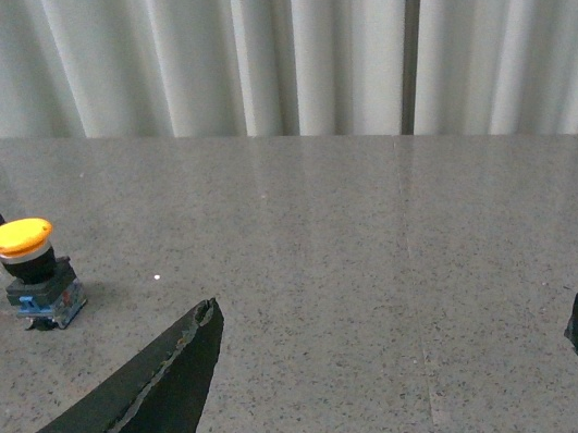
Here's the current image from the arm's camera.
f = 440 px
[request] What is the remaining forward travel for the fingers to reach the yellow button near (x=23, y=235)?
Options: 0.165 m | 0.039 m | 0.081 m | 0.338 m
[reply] 0.165 m
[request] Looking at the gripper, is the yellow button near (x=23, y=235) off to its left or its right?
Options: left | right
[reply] left
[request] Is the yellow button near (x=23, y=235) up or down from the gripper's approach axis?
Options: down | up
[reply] down
